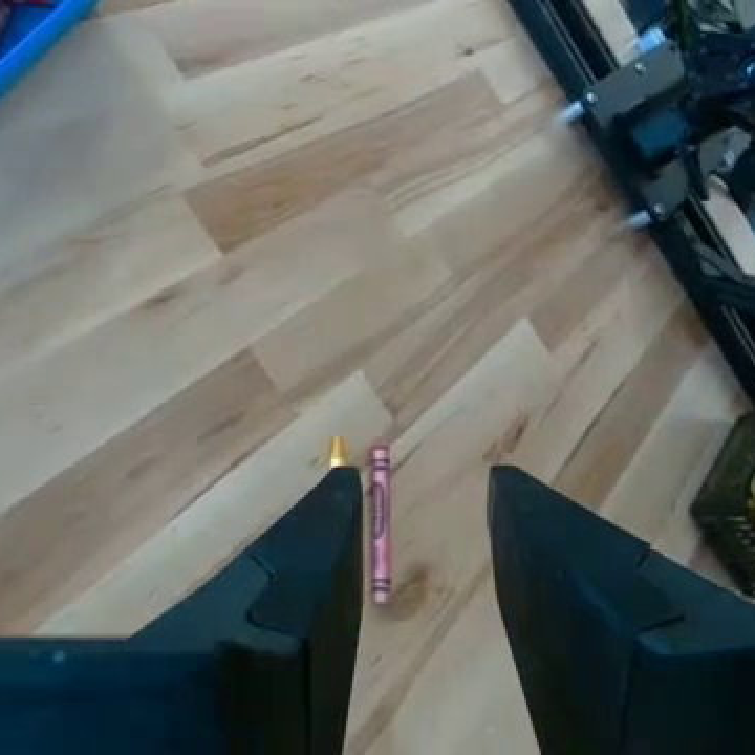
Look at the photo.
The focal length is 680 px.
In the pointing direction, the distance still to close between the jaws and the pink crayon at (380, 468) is 0.231m.
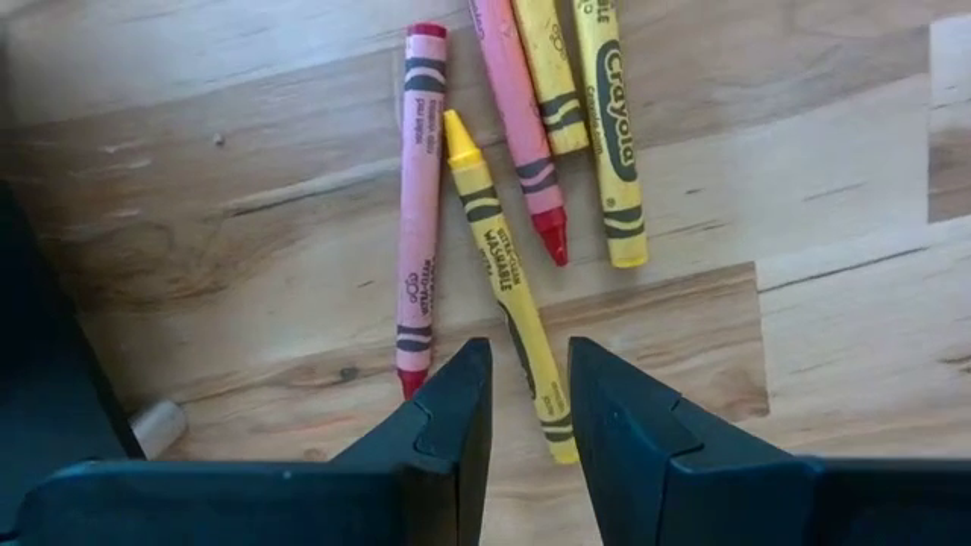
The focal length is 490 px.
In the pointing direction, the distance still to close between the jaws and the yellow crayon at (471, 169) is 0.014m.
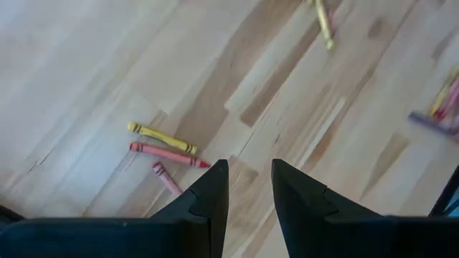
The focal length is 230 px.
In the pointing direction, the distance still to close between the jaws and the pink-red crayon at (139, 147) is 0.140m.
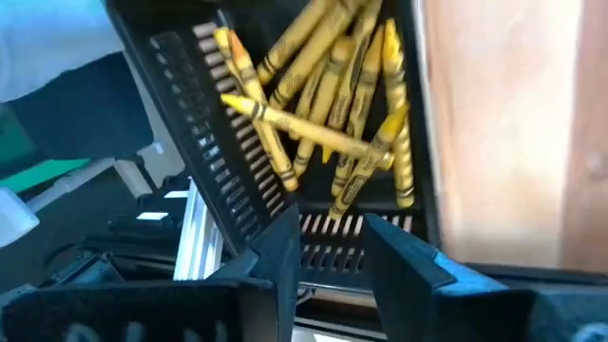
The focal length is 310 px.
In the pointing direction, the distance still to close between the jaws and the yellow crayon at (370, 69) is 0.048m.
